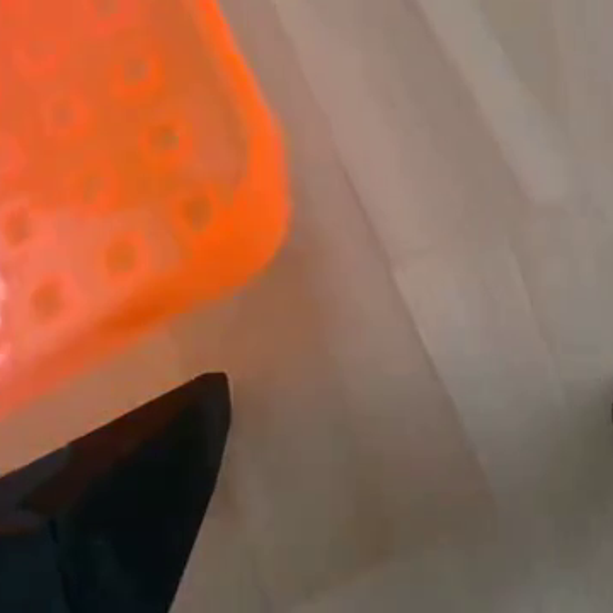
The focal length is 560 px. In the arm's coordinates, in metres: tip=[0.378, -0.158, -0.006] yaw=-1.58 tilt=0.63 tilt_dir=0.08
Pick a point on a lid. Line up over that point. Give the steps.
Lid: pixel (9, 222)
Spot straight below the gripper: (433, 404)
Offset right in the image ≈ -0.096 m
Offset up in the image ≈ 0.042 m
Image right, in the arm's axes = (cos(yaw), sin(yaw)) = (cos(-1.58), sin(-1.58)) = (-0.009, -1.000)
Image up, in the arm's axes = (-sin(yaw), cos(yaw)) = (1.000, -0.009)
Move = offset right · image right + offset up · image up = -0.096 · (-0.009, -1.000) + 0.042 · (1.000, -0.009) = (0.043, 0.096) m
Target = tip + move = (0.378, -0.158) + (0.043, 0.096) = (0.421, -0.062) m
Length of the move = √(0.043² + 0.096²) = 0.105 m
Lined up before moving (within 0.02 m)? 0.105 ≥ 0.02, so no
